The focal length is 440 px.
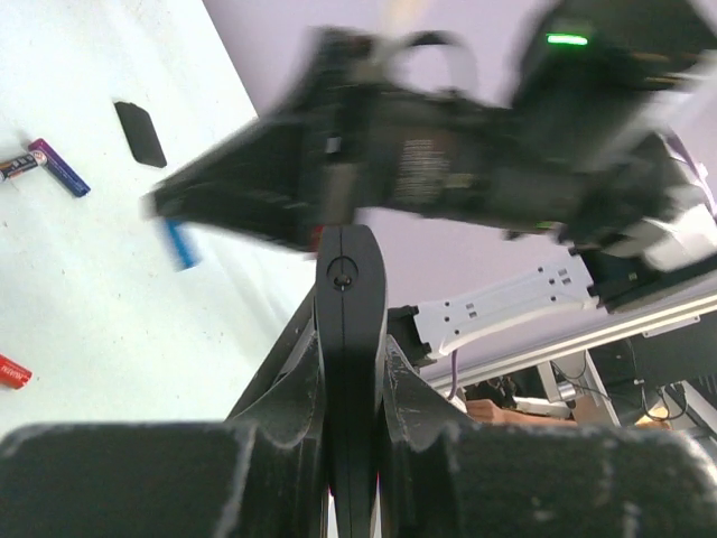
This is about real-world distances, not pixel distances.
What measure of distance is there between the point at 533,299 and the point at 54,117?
45.7 cm

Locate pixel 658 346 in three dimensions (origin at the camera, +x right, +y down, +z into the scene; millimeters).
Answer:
(647, 162, 948)

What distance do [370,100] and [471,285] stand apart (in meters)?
0.711

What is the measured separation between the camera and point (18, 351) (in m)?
0.231

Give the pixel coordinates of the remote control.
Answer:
(140,133)

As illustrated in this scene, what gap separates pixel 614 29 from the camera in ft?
0.474

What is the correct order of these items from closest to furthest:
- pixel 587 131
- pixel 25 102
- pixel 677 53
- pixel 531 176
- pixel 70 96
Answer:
1. pixel 677 53
2. pixel 587 131
3. pixel 531 176
4. pixel 25 102
5. pixel 70 96

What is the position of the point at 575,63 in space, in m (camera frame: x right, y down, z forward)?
(0.076, -0.075, 0.156)

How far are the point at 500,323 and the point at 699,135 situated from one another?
533mm

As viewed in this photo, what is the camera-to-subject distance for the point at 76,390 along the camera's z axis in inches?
9.99

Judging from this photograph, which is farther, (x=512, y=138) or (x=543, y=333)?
(x=543, y=333)

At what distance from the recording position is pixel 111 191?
34.0 centimetres

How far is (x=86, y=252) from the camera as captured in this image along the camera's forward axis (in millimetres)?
297

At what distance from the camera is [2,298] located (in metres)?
0.234

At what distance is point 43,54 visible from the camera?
0.326 meters

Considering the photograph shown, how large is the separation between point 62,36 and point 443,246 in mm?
636

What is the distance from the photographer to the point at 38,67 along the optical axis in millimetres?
316

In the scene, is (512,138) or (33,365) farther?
(33,365)
